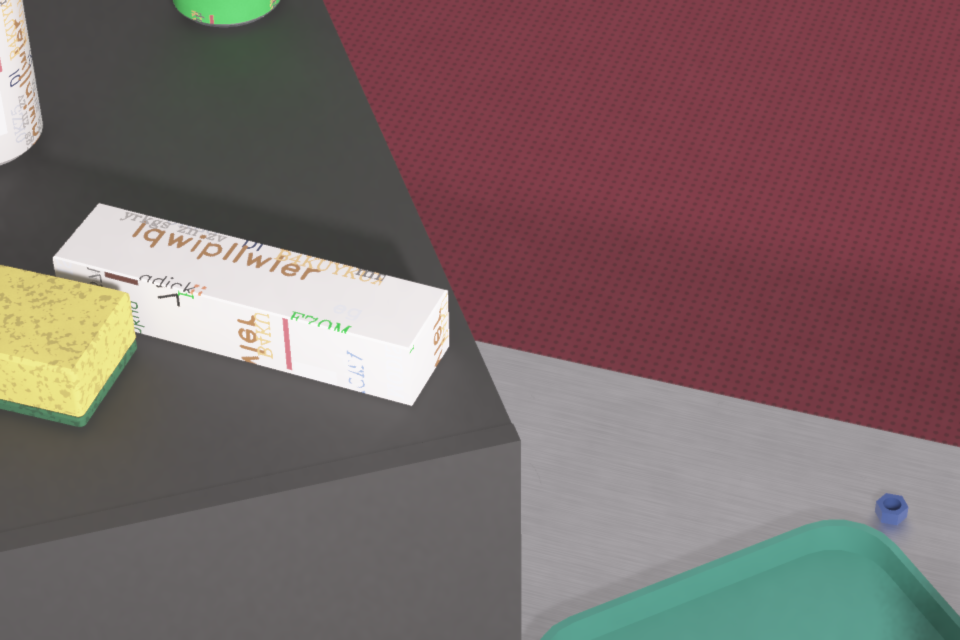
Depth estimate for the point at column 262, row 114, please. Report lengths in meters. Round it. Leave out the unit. 1.4
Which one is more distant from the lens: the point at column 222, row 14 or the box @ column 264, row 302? point at column 222, row 14
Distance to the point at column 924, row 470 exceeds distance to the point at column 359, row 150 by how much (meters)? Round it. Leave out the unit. 0.3
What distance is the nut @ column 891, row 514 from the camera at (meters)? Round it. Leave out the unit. 1.6
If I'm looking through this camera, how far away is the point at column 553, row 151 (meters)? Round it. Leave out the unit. 3.3
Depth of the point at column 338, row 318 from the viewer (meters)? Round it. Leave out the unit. 1.2
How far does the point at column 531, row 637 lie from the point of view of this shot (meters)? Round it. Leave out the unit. 1.6
